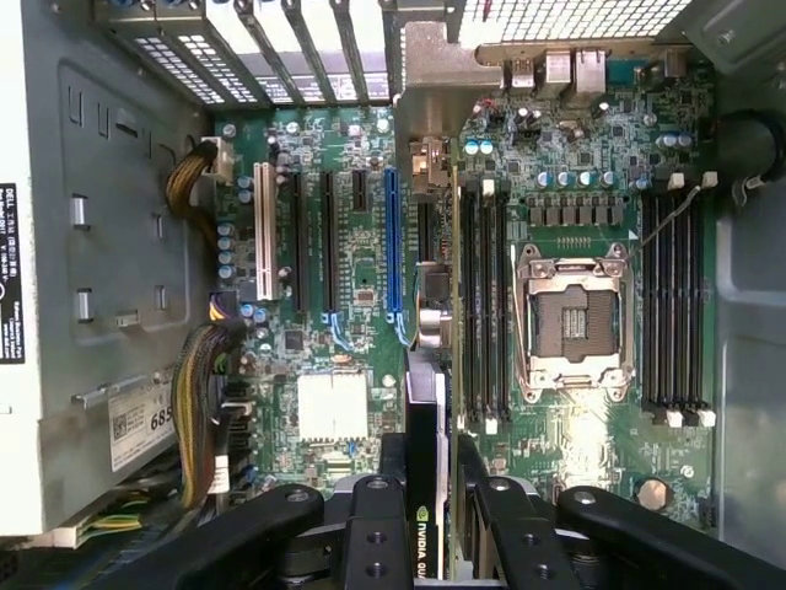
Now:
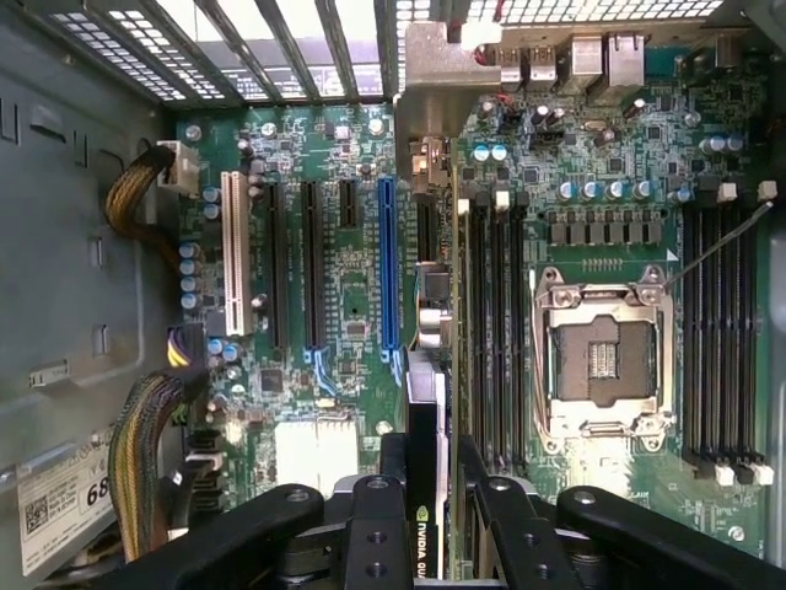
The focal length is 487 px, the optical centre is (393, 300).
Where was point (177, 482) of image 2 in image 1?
[216, 422]
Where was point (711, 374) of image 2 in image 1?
[666, 335]
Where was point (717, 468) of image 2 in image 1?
[668, 413]
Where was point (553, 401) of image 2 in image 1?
[532, 357]
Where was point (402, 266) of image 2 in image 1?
[404, 243]
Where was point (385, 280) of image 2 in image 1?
[390, 254]
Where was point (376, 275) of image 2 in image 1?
[383, 251]
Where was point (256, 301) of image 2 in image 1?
[282, 272]
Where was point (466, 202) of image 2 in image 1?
[458, 188]
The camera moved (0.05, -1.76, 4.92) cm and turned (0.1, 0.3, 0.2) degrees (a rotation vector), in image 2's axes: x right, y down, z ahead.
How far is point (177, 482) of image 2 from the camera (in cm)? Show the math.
Match in image 1: (216, 422)
Lens distortion: small
Corrected for the turn = (216, 422) rotated by (-0.1, -0.3, -0.2) degrees = (213, 424)
Parallax in y = 424 - 482 = -58 px
Pixels from centre = 424 - 300 = 124 px
Depth = (focal length * move down - pixels from centre * move ahead) / parallax = (487 * (-1.76) - 124 * 4.92) / (-58) = (-857.12 - 610.08) / (-58) = -1467.2 / (-58) = 25.3 cm
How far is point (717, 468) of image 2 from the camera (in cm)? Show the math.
Match in image 1: (668, 413)
Lens distortion: small
Corrected for the turn = (668, 413) rotated by (-0.1, -0.3, -0.2) degrees = (665, 413)
Parallax in y = 413 - 468 = -55 px
Pixels from centre = 413 - 300 = 113 px
Depth = (focal length * move down - pixels from centre * move ahead) / parallax = (487 * (-1.76) - 113 * 4.92) / (-55) = (-857.12 - 555.96) / (-55) = -1413.08 / (-55) = 25.7 cm
